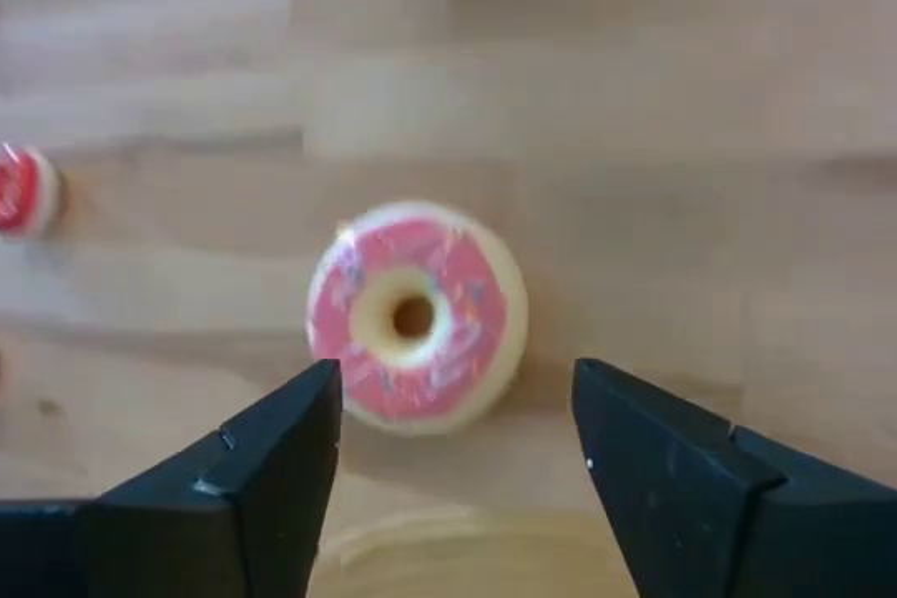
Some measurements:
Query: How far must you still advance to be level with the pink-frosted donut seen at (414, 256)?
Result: approximately 9.9cm
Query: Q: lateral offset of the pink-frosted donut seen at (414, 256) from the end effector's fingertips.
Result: 1.2cm to the left
